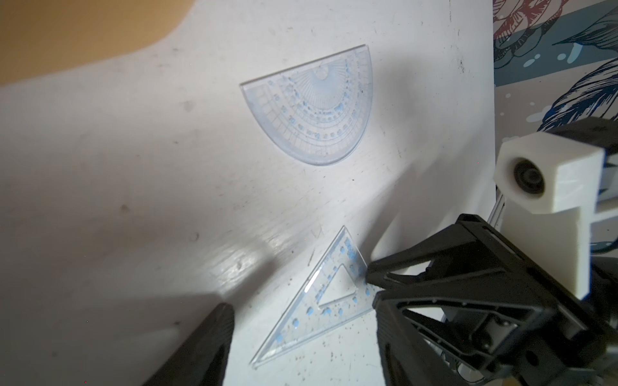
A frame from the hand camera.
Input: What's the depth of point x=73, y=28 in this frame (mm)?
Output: 64 millimetres
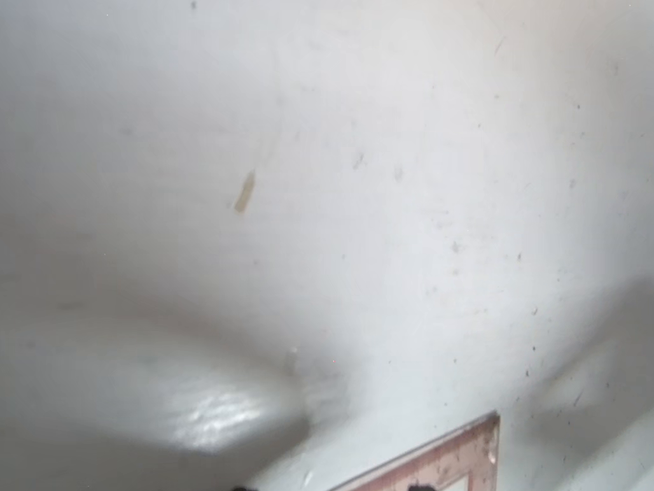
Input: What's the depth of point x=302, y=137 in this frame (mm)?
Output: 92 millimetres
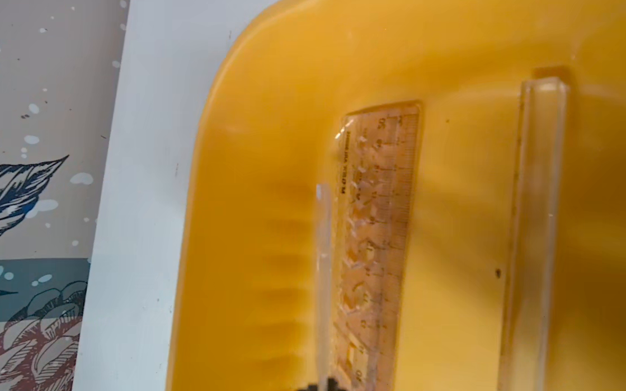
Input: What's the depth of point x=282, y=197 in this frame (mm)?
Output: 160 millimetres
